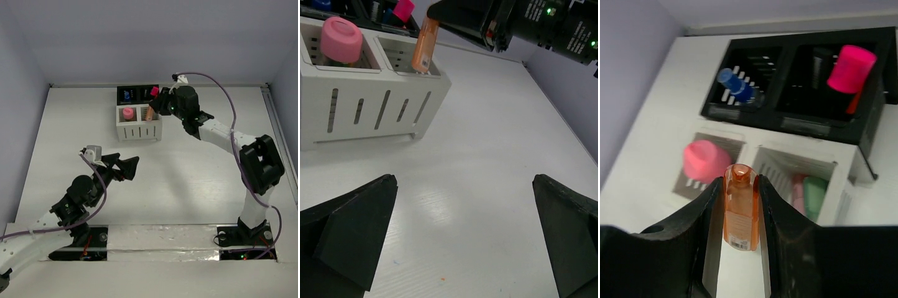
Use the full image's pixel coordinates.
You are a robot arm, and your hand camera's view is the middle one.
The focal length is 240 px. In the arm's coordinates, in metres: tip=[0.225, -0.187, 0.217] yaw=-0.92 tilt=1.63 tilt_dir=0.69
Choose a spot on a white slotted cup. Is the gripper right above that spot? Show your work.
White slotted cup: pixel (413, 107)
Spot straight below the gripper: (384, 273)
Error right in the picture ≈ -0.029 m, after correcting for the viewing angle (in raw pixels, the point is right of the landing spot)
Error up in the picture ≈ 0.205 m
Picture right, in the arm's axes = (cos(yaw), sin(yaw)) = (cos(-0.92), sin(-0.92)) = (0.606, -0.796)
Picture up, in the arm's axes = (-sin(yaw), cos(yaw)) = (0.796, 0.606)
Move = error right · picture right + error up · picture up = -0.029 · (0.606, -0.796) + 0.205 · (0.796, 0.606) = (0.146, 0.147) m
Goal = tip + move = (0.225, -0.187) + (0.146, 0.147) = (0.371, -0.040) m
Length of the move = √(0.146² + 0.147²) = 0.207 m
Lined up (within 0.02 m)? 0.207 ≥ 0.02, so no
